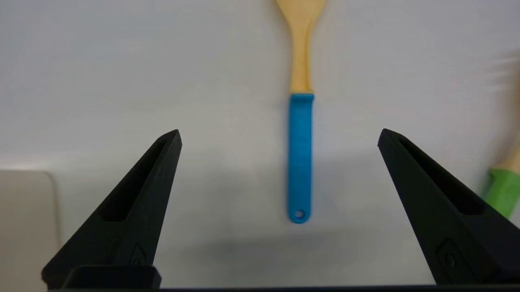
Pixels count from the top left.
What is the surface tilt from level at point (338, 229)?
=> 0 degrees
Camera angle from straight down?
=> 6 degrees
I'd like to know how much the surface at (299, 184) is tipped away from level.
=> 5 degrees
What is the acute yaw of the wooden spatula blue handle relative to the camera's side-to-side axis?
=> 89 degrees
